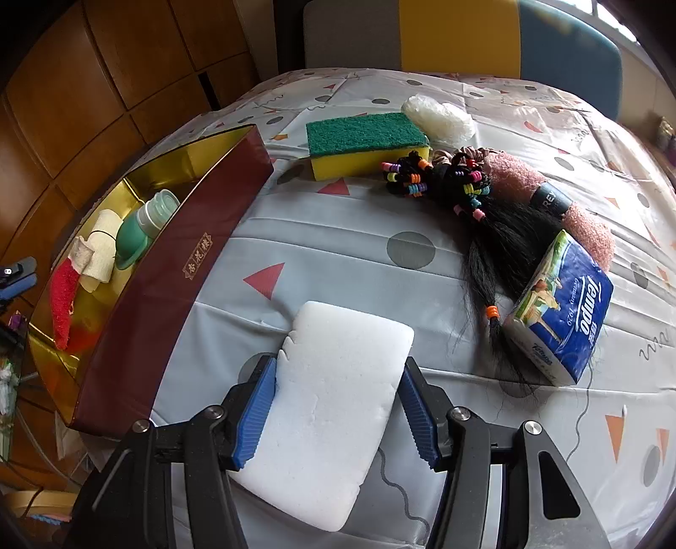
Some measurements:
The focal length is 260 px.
As far as I can tell, the spot at <325, 225> is 177 mm from the camera.
In the depth comparison of the white sponge @ <334, 405> and the tablecloth @ <347, 253>, the closer one is the white sponge.
From the viewpoint of this photo, the spot at <556, 348> is 86 mm away.
The camera is separated from the spot at <344, 318> by 117 mm.
